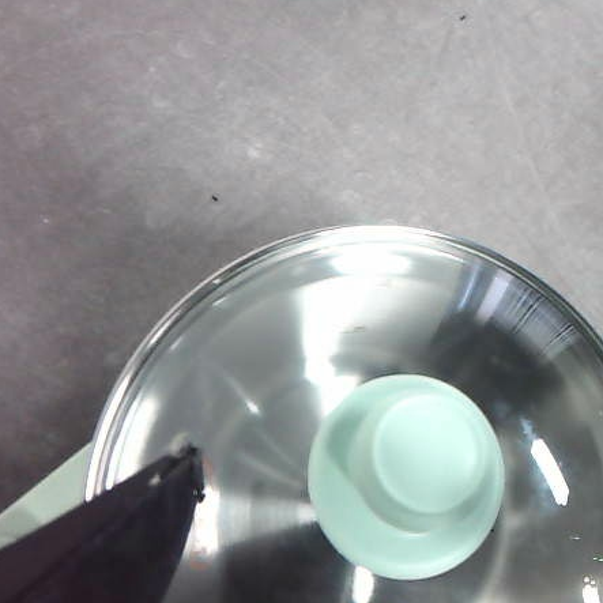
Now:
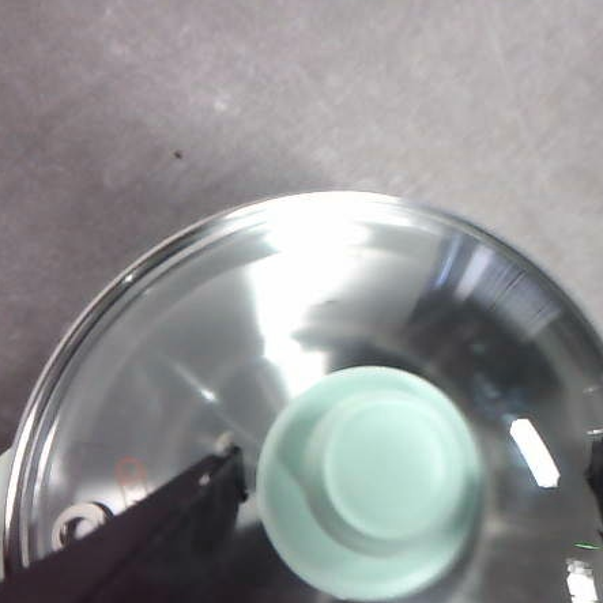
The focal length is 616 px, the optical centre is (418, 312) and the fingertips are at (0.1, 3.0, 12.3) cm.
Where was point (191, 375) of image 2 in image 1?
[240, 387]
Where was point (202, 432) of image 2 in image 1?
[241, 442]
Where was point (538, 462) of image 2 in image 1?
[550, 471]
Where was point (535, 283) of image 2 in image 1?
[554, 307]
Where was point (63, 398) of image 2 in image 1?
[132, 404]
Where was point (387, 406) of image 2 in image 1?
[425, 401]
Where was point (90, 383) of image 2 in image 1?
[157, 392]
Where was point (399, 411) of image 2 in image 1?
[435, 406]
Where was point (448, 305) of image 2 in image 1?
[470, 327]
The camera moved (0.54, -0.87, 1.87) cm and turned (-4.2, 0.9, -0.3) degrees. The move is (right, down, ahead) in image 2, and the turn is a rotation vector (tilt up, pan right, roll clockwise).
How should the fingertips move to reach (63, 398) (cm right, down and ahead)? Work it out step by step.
Match in image 1: (132, 404)
Lens distortion: small
Corrected for the turn = (132, 404) rotated by (4.2, -0.9, 0.3) degrees = (122, 357)
Parallax in x = 122 - 63 = 59 px
Pixels from centre = 122 - 418 = -296 px
Depth = (focal length * move right - pixels from centre * move ahead) / parallax = (616 * 0.54 - (-296) * 1.87) / 59 = (332.64 - (-553.52)) / 59 = 886.16 / 59 = 15.0 cm
Right of the camera = (x - centre x) * depth / focal length = (63 - 418) * 15.0 / 616 = -8.6 cm
Down from the camera = (y - centre y) * depth / focal length = (398 - 312) * 15.0 / 616 = 2.1 cm
From the fingertips = (right, down, depth) - fingertips = (-8.6, 2.1, 15.0) - (0.1, 3.0, 12.3) = (-8.7, -0.9, 2.7) cm
If I closed now, would that point be between the fingertips? no
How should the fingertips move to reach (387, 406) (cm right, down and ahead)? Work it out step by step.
Match in image 1: (425, 401)
Lens distortion: small
Corrected for the turn = (425, 401) rotated by (4.2, -0.9, 0.3) degrees = (415, 355)
Parallax in y = 355 - 406 = -51 px
Pixels from centre = 355 - 312 = 43 px
Depth = (focal length * move down - pixels from centre * move ahead) / parallax = (616 * (-0.87) - 43 * 1.87) / (-51) = (-535.92 - 80.41) / (-51) = -616.33 / (-51) = 12.1 cm
Right of the camera = (x - centre x) * depth / focal length = (387 - 418) * 12.1 / 616 = -0.6 cm
Down from the camera = (y - centre y) * depth / focal length = (406 - 312) * 12.1 / 616 = 1.8 cm
From the fingertips = (right, down, depth) - fingertips = (-0.6, 1.8, 12.1) - (0.1, 3.0, 12.3) = (-0.7, -1.2, -0.2) cm
If I closed now, would that point be between the fingertips? maybe
